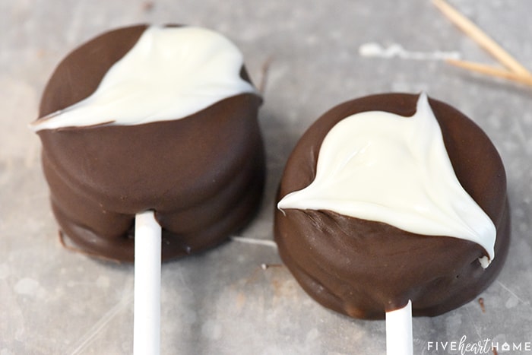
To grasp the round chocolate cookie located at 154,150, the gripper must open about 49 millimeters.
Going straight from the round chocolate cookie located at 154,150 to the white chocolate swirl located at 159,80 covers 17 millimeters.
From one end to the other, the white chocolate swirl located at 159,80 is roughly 48 millimeters.
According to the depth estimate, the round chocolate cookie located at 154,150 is 205 millimeters from the camera.
